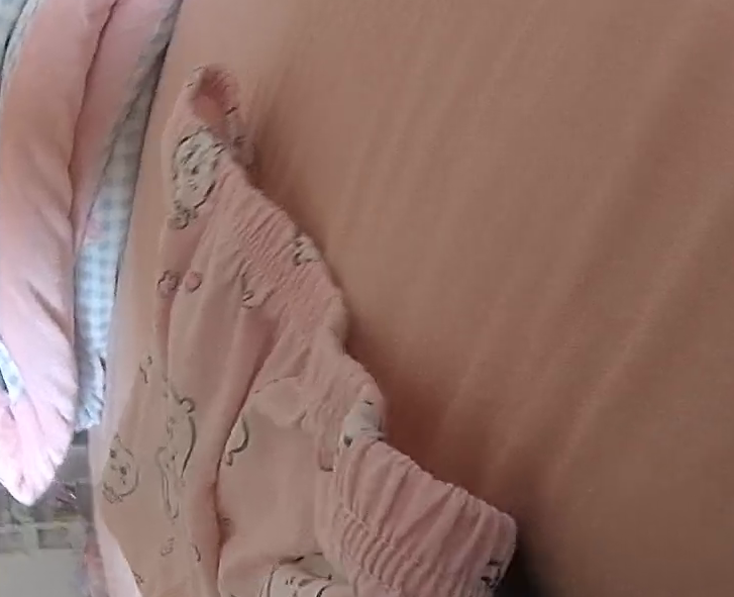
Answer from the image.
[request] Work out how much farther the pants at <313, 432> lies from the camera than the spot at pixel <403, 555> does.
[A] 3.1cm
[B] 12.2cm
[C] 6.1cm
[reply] C
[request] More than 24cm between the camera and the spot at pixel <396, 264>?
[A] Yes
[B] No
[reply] B
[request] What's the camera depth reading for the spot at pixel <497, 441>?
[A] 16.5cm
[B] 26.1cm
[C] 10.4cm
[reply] C
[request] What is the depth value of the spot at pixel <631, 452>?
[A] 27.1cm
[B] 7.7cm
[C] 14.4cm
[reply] B
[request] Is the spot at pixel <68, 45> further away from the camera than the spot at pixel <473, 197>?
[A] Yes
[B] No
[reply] A
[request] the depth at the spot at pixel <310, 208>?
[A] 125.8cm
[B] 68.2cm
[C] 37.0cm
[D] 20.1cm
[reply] D
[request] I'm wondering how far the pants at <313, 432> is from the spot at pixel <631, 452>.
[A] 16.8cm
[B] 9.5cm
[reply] B
